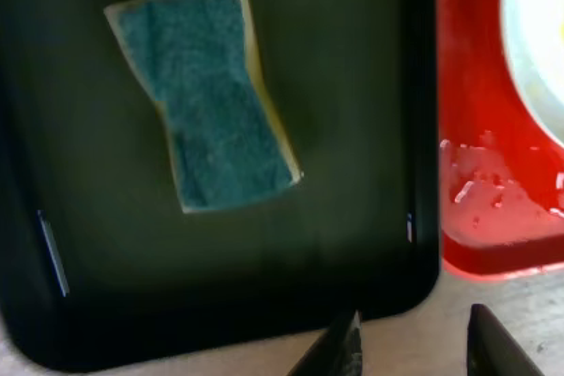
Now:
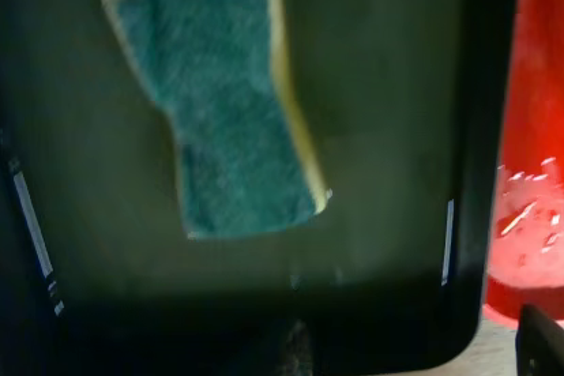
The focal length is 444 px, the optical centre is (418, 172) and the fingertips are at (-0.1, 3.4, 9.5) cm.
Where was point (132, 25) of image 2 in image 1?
[131, 30]
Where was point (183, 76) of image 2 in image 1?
[175, 71]
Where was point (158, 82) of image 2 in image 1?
[154, 77]
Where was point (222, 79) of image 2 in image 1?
[208, 72]
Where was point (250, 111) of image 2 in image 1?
[231, 97]
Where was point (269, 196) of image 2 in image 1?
[251, 169]
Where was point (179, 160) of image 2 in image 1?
[172, 146]
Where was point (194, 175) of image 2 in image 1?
[186, 157]
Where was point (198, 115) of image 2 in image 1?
[188, 102]
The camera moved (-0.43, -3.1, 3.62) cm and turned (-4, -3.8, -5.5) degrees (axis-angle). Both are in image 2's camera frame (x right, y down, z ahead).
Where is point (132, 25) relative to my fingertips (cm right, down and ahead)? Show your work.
In image 1: (131, 30)
Lens distortion: small
Corrected for the turn = (131, 30) rotated by (4, 3.8, 5.5) degrees = (180, -24)
Parallax in y = -24 - 25 = -49 px
Pixels from centre = -24 - 172 = -196 px
Depth = (focal length * move down - pixels from centre * move ahead) / parallax = (444 * (-3.1) - (-196) * 3.62) / (-49) = (-1376.4 - (-709.52)) / (-49) = -666.88 / (-49) = 13.6 cm
Right of the camera = (x - centre x) * depth / focal length = (132 - 418) * 13.6 / 444 = -8.8 cm
Down from the camera = (y - centre y) * depth / focal length = (25 - 172) * 13.6 / 444 = -4.5 cm
From the fingertips = (right, down, depth) - fingertips = (-8.8, -4.5, 13.6) - (-0.1, 3.4, 9.5) = (-8.7, -7.9, 4.1) cm
Would closing now pinch that exact spot? no
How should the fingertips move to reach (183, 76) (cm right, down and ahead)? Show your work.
In image 1: (175, 71)
Lens distortion: small
Corrected for the turn = (175, 71) rotated by (4, 3.8, 5.5) degrees = (220, 20)
Parallax in y = 20 - 76 = -56 px
Pixels from centre = 20 - 172 = -152 px
Depth = (focal length * move down - pixels from centre * move ahead) / parallax = (444 * (-3.1) - (-152) * 3.62) / (-56) = (-1376.4 - (-550.24)) / (-56) = -826.16 / (-56) = 14.8 cm
Right of the camera = (x - centre x) * depth / focal length = (183 - 418) * 14.8 / 444 = -7.8 cm
Down from the camera = (y - centre y) * depth / focal length = (76 - 172) * 14.8 / 444 = -3.2 cm
From the fingertips = (right, down, depth) - fingertips = (-7.8, -3.2, 14.8) - (-0.1, 3.4, 9.5) = (-7.7, -6.6, 5.3) cm
Would closing now pinch that exact spot? no
